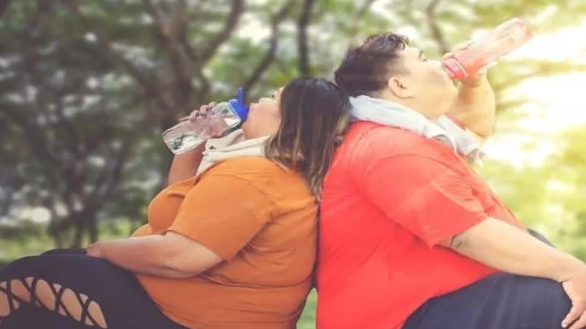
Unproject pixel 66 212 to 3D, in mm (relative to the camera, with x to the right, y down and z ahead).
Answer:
(-1815, 390, 7198)

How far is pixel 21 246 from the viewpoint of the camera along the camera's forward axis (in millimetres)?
7516

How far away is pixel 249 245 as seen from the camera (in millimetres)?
2232

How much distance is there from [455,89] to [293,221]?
58cm

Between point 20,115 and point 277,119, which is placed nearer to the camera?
point 277,119

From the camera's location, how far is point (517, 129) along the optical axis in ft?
20.6

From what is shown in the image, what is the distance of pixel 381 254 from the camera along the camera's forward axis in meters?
2.23

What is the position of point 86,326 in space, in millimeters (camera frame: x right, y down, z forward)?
(-527, 414, 2283)

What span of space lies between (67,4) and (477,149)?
197 inches

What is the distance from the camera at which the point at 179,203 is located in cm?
232

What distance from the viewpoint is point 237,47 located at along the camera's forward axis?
6525 mm

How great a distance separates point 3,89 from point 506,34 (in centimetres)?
543

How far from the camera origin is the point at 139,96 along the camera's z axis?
6684 millimetres

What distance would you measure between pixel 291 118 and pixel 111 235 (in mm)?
4933

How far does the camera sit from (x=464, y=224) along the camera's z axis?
208 cm

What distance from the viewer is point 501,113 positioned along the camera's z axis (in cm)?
626

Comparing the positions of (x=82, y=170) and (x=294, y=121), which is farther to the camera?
(x=82, y=170)

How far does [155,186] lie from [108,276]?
14.6 feet

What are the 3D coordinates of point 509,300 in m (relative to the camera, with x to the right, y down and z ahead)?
(0.54, 0.34, 2.17)

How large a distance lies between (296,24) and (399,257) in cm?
437

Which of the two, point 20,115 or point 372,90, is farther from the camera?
point 20,115
